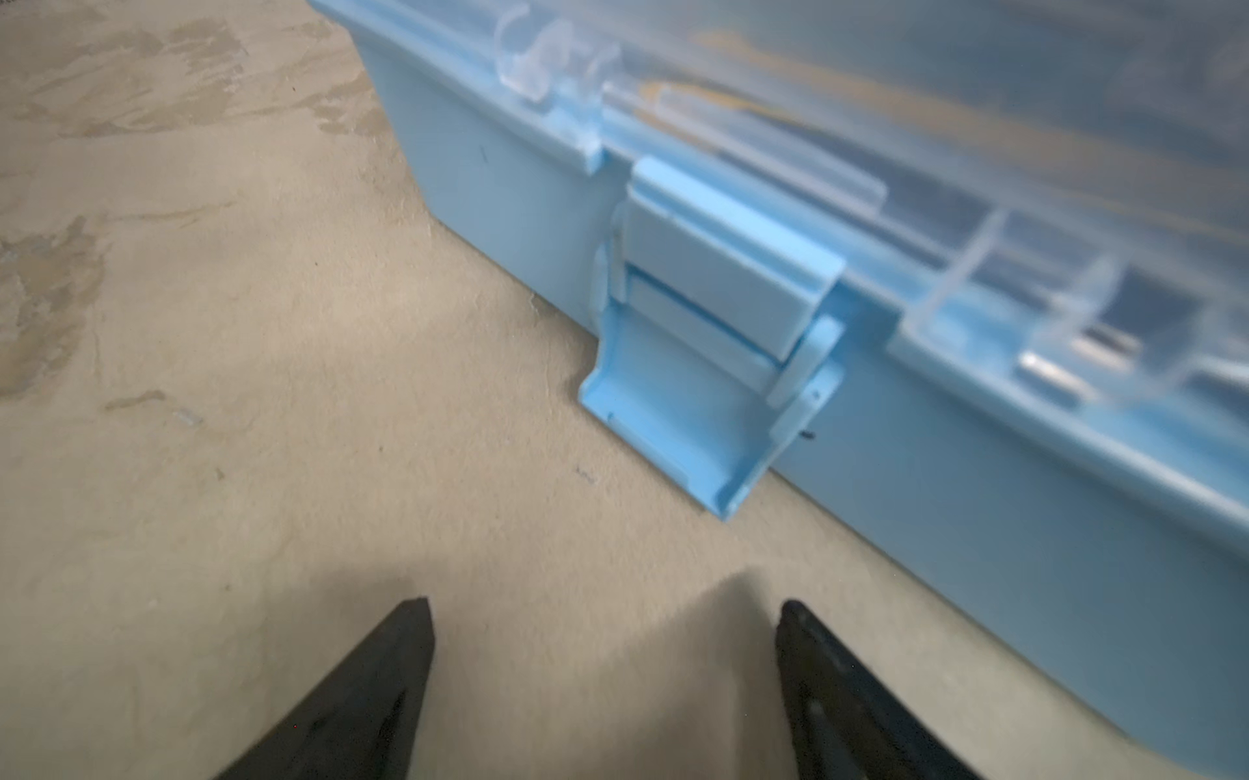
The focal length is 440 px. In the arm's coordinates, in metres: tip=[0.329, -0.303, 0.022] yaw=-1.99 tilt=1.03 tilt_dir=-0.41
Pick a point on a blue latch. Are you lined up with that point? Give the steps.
Blue latch: at (716, 317)
Where the gripper would land, going straight down: (598, 632)
Gap right in the image ~ 0.022 m
Gap up in the image ~ 0.042 m
Image right, in the arm's axes = (cos(yaw), sin(yaw)) = (cos(-1.99), sin(-1.99)) = (-0.407, -0.913)
Image up, in the arm's axes = (-sin(yaw), cos(yaw)) = (0.913, -0.407)
Move = gap right * image right + gap up * image up = 0.022 * (-0.407, -0.913) + 0.042 * (0.913, -0.407) = (0.029, -0.037) m
Target = tip + move = (0.329, -0.303) + (0.029, -0.037) = (0.358, -0.340) m
Distance to move = sqrt(0.029**2 + (-0.037)**2) = 0.047 m
Lined up (within 0.02 m)? 0.047 >= 0.02, so no
